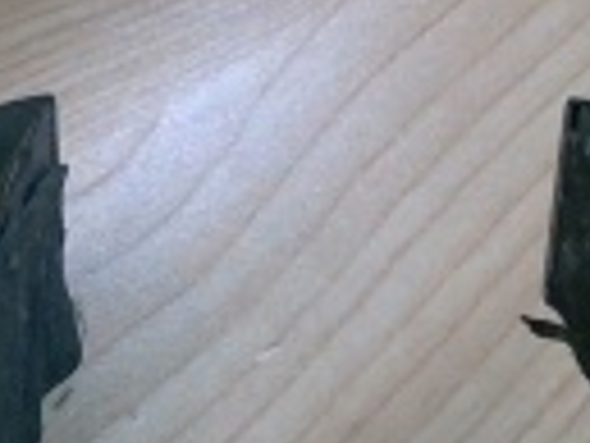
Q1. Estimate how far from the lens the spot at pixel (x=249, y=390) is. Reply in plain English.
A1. Approximately 13.1 cm.

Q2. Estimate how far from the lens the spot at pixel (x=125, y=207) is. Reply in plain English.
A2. Approximately 13.5 cm.

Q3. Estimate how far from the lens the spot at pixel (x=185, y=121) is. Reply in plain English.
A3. Approximately 14.3 cm.

